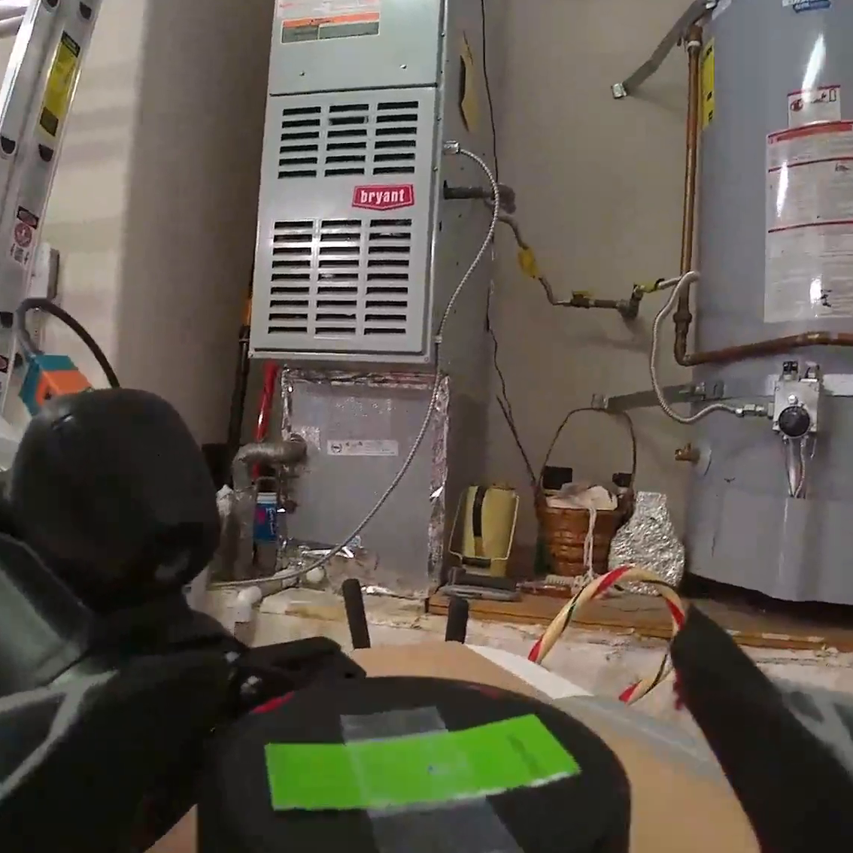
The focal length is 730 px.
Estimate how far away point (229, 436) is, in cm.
178.6
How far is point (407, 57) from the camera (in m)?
1.328
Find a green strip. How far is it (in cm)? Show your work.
Location: (512, 752)
Opposite edges: (269, 783), (564, 749)
Apparent size = √((564 − 269)² + (783 − 749)²) = 297 px
True size ≈ 4.9 cm
Distance = focal length × true size ÷ apparent size = 730 × 4.9 ÷ 297 = 12.0 cm
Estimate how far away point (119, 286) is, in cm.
141.2
